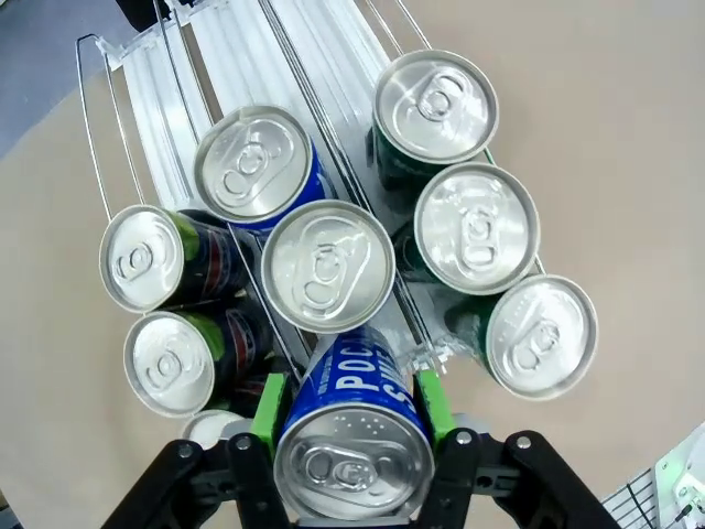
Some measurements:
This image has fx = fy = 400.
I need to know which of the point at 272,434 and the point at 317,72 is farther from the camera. The point at 317,72.
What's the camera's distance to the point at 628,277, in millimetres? 281 mm.
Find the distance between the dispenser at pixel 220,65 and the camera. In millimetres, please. 292 mm.
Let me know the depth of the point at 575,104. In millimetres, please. 281 mm.
